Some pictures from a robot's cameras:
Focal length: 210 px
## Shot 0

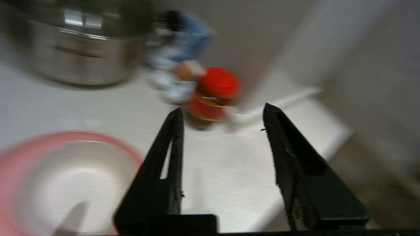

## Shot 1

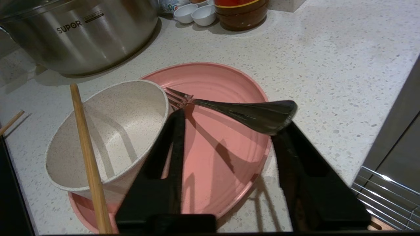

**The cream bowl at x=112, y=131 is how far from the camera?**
~251 mm.

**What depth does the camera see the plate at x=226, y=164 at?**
~201 mm.

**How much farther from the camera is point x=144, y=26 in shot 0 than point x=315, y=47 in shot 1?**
172 mm.

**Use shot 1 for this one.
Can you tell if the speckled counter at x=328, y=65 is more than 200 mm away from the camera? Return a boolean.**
True

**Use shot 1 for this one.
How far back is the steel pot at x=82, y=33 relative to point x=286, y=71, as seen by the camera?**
~52 mm.

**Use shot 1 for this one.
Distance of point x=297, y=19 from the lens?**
~339 mm.

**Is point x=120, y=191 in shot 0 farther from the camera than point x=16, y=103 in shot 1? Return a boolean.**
False

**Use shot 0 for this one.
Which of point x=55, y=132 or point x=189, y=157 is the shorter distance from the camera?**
Point x=55, y=132.

